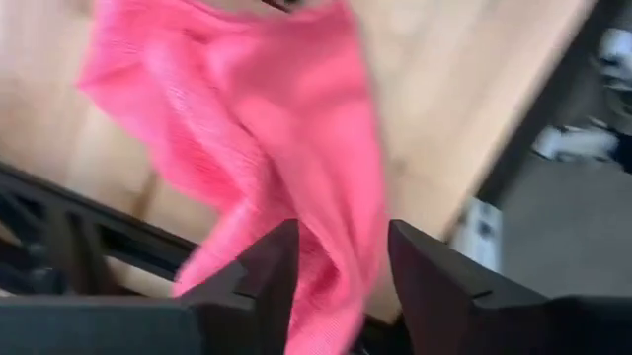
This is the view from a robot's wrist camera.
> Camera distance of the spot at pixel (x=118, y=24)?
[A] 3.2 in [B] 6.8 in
B
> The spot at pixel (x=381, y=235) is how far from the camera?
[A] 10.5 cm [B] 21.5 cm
B
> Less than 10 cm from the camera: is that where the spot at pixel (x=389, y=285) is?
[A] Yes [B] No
B
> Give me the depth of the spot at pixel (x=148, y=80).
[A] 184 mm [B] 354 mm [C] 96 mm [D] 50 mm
A
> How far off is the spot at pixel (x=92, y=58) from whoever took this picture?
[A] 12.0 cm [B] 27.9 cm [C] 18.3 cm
C
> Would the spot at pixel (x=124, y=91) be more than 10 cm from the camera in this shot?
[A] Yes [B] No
A
